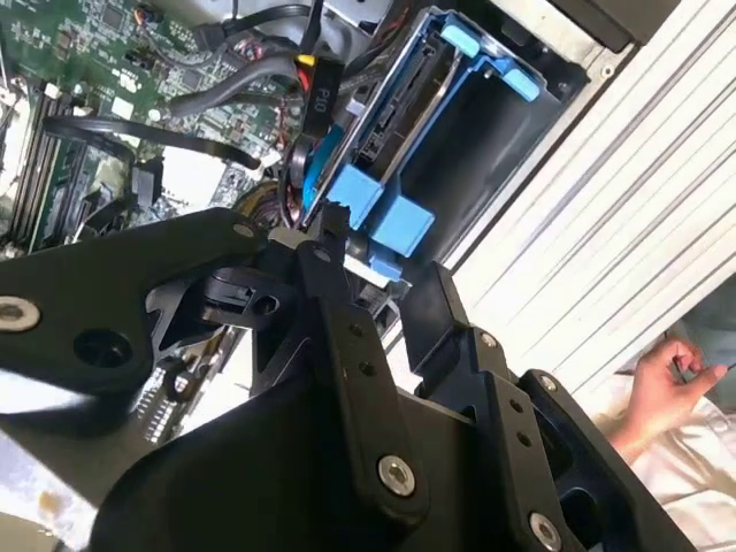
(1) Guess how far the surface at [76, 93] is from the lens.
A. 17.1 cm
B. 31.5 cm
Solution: B. 31.5 cm
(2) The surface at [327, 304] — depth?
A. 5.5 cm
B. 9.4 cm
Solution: B. 9.4 cm
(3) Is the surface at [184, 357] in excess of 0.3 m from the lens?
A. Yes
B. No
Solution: A. Yes
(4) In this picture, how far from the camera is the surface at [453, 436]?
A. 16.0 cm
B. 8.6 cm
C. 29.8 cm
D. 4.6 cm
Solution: B. 8.6 cm
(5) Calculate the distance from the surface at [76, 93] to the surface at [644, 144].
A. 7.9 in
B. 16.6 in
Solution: B. 16.6 in
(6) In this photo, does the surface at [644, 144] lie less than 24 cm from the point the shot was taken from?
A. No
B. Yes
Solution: A. No
